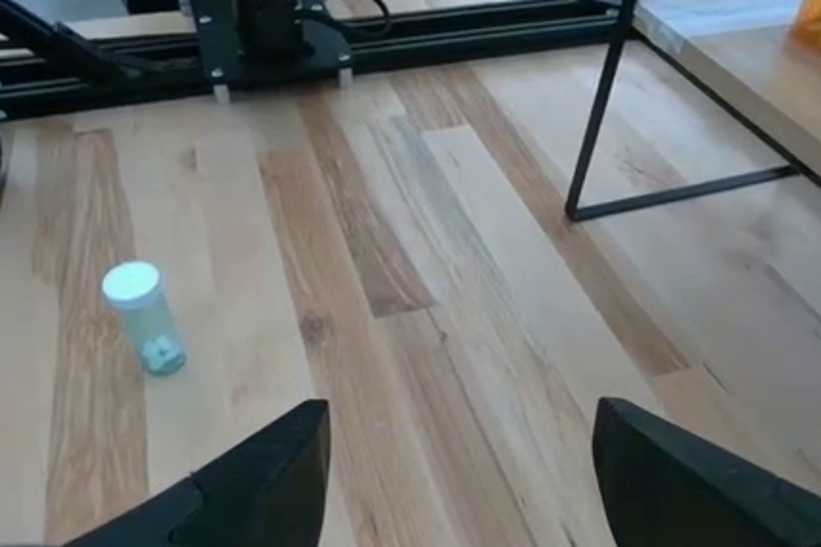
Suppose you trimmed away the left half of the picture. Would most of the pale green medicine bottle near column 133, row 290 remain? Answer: no
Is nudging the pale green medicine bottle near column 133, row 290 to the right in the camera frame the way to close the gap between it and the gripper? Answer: yes
